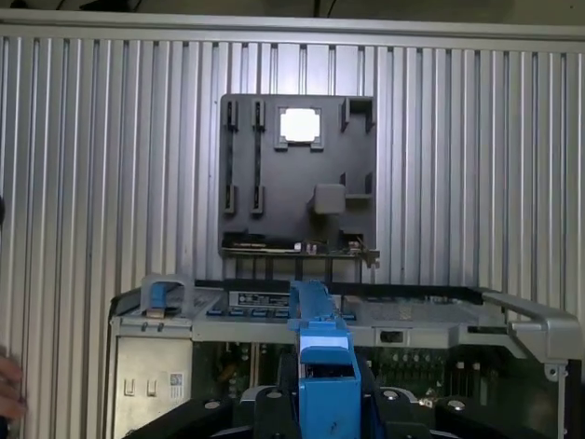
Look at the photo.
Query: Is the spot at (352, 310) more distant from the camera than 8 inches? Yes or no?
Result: Yes.
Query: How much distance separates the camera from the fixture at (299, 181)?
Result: 18.9 inches.
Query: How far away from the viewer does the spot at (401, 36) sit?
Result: 19.6 inches.
